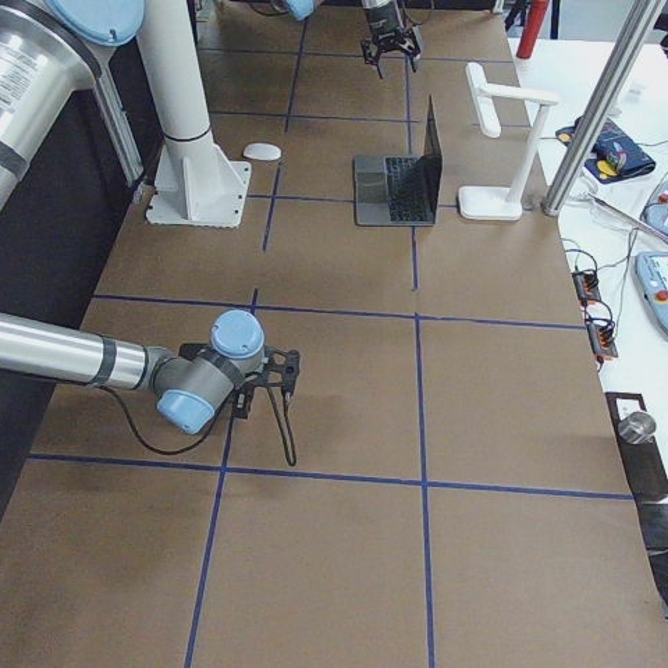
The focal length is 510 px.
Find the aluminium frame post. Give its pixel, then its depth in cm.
(592, 134), 122.2 cm
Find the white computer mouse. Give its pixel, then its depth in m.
(253, 150), 1.578 m
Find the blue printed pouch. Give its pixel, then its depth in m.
(614, 153), 1.719 m
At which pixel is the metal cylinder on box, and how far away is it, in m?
(638, 427), 1.080 m
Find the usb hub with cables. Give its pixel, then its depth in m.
(586, 280), 1.390 m
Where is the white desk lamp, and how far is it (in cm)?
(505, 202), 144.0 cm
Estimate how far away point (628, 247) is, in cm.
151.1
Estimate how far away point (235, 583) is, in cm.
90.7
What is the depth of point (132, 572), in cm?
91.5
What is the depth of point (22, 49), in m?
0.525
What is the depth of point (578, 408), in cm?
109.7
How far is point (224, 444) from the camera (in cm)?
105.3
